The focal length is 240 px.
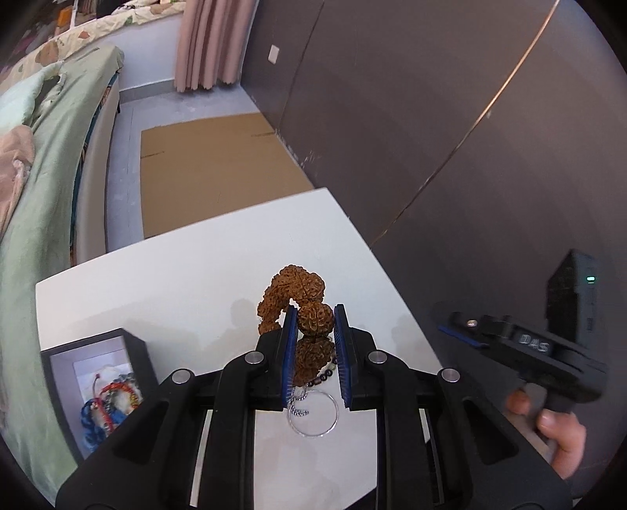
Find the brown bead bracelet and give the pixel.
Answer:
(292, 292)

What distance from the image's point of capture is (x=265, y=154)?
1025 millimetres

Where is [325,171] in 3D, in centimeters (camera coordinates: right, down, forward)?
(4.6, -31.7, 91.1)

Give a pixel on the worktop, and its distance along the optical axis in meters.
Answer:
(176, 275), 0.225 meters

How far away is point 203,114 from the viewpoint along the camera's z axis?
1.077 m

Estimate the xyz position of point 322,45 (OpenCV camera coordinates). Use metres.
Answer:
(0.035, -0.783, 0.664)

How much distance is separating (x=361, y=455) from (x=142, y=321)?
0.264 meters

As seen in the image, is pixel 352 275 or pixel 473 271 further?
pixel 473 271

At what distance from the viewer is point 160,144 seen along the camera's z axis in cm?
88.2

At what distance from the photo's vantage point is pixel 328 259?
0.292 meters

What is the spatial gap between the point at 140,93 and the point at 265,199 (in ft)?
4.048

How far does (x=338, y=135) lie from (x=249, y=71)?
37.78 inches

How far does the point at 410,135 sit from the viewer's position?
55.6 cm

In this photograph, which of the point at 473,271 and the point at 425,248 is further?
the point at 425,248

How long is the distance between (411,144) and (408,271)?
1.233ft

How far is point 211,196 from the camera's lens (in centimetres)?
82.9

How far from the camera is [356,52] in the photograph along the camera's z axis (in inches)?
22.52

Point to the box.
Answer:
(98, 345)

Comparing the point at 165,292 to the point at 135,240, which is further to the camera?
the point at 135,240

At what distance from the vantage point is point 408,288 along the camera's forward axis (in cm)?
72.2
